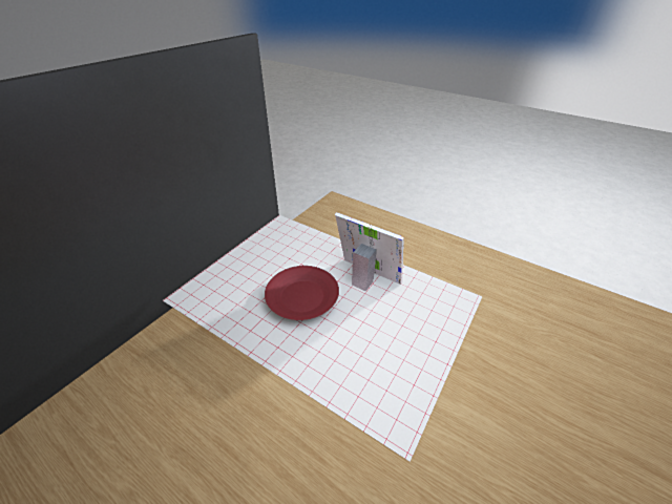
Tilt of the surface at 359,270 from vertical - 0 degrees
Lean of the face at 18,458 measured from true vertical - 90 degrees
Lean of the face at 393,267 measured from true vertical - 15 degrees
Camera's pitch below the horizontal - 40 degrees
